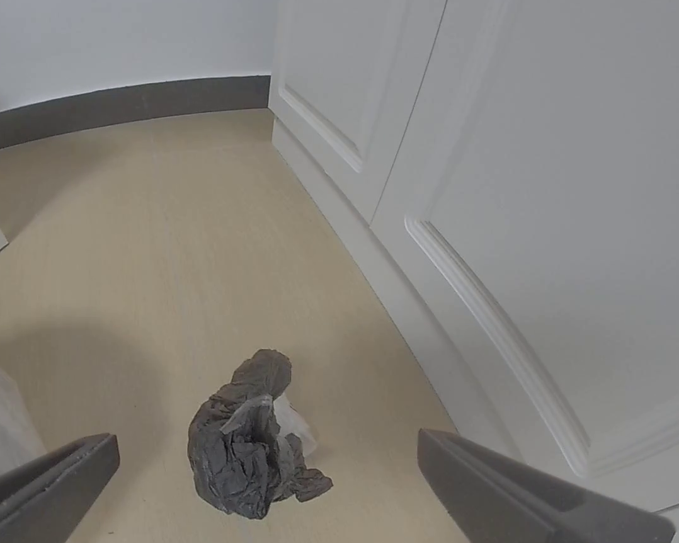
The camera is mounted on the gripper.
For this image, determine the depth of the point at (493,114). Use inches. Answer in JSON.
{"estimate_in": 9.7}

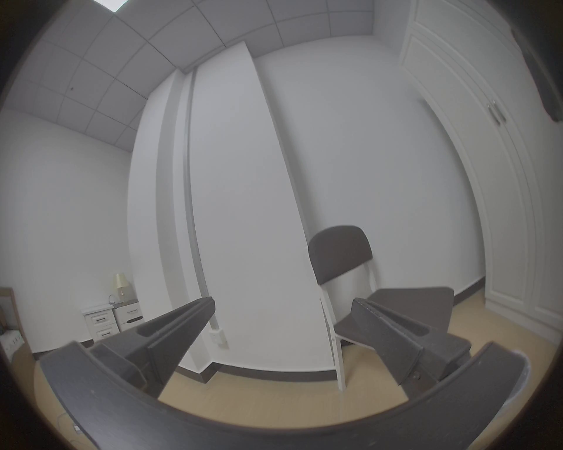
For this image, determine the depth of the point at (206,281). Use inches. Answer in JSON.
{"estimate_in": 31.2}

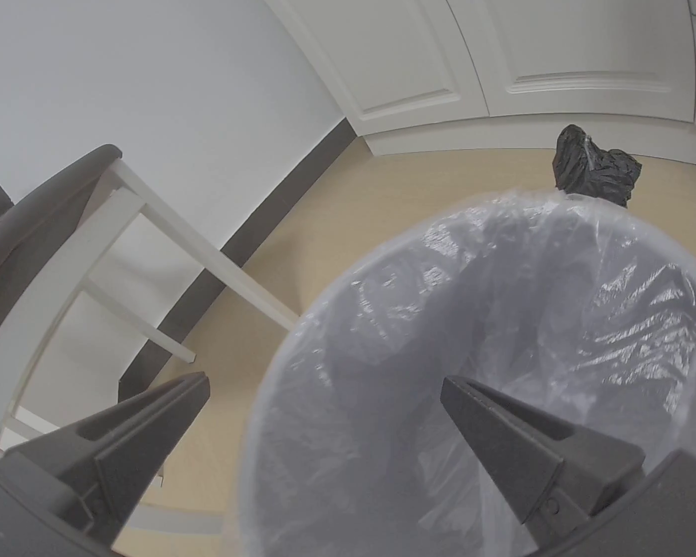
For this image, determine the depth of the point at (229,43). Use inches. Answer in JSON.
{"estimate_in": 21.2}

